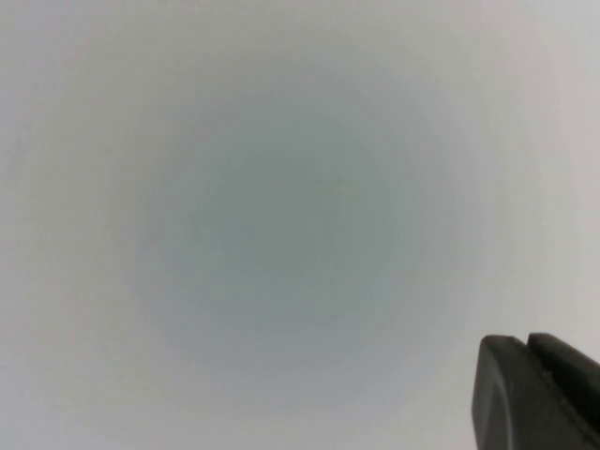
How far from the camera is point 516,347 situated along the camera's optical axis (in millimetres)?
103

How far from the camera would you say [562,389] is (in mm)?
90

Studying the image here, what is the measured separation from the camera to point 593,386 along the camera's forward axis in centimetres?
8.8

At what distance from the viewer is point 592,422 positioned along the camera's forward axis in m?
0.083

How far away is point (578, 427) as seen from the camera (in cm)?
7.7

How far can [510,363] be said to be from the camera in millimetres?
96

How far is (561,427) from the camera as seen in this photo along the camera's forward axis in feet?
0.250

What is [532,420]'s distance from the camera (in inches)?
3.09

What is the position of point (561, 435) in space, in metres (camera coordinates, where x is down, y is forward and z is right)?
(0.027, 0.074, 0.034)

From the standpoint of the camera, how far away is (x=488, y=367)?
0.105 m
